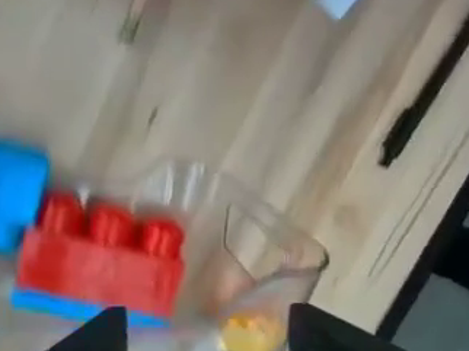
1. To approach the red studded block at [101, 255] from its side facing toward the gripper, should you come in from the right or left, in the camera's view?
right
2. Which side of the red studded block at [101, 255] do I put my fingers on to slide it closer to the gripper, left or right, in the camera view?
left
